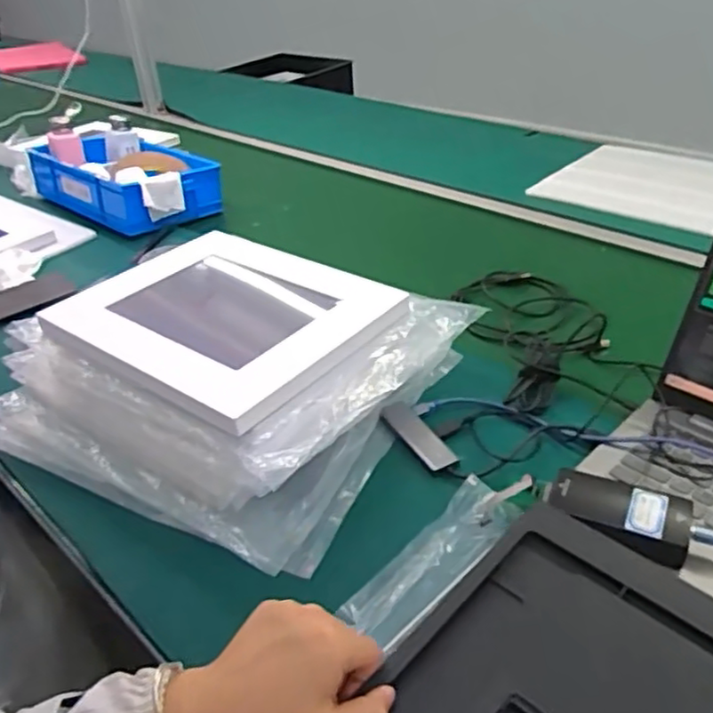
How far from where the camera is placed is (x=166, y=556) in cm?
59.1

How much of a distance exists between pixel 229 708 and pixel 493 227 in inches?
35.17

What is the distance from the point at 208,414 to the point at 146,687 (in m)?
0.23

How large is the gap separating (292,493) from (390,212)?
736mm

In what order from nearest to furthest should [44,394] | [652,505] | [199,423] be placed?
[652,505] → [199,423] → [44,394]

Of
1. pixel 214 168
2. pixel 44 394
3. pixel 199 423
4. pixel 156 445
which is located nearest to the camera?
pixel 199 423

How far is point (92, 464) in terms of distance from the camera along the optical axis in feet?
2.14

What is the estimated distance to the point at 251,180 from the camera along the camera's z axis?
1.45 m

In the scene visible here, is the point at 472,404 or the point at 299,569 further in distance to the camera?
the point at 472,404

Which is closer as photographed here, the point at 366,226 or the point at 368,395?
the point at 368,395

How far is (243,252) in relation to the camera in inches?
31.87

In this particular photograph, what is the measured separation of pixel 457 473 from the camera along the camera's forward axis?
611 millimetres

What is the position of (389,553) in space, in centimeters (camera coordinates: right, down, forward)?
(2.7, 15.9, 54.2)

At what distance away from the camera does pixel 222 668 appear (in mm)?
393

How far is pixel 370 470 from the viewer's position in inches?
24.57

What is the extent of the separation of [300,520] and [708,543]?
321mm

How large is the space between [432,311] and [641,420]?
0.772 ft

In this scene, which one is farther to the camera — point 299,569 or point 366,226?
point 366,226

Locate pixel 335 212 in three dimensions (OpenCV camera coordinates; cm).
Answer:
(-3.9, -27.1, 126.7)

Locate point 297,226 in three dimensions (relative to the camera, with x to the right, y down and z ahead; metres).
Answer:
(-0.112, -0.247, 1.270)

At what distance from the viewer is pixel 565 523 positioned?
0.49 meters

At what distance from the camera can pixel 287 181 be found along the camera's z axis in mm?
1410

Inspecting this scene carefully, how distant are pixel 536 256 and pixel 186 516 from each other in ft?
2.30
